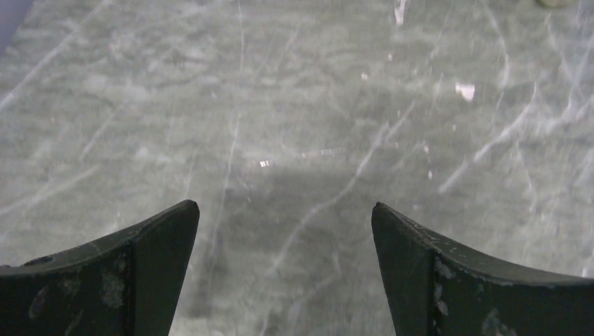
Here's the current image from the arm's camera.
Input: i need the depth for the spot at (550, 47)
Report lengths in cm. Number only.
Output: 19.4
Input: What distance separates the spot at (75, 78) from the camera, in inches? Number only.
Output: 8.2
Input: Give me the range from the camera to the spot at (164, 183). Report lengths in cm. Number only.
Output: 18.0
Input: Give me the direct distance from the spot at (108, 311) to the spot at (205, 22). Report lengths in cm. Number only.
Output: 20.1
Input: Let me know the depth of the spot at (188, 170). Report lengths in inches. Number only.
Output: 7.1
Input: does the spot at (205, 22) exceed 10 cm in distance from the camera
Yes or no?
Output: yes
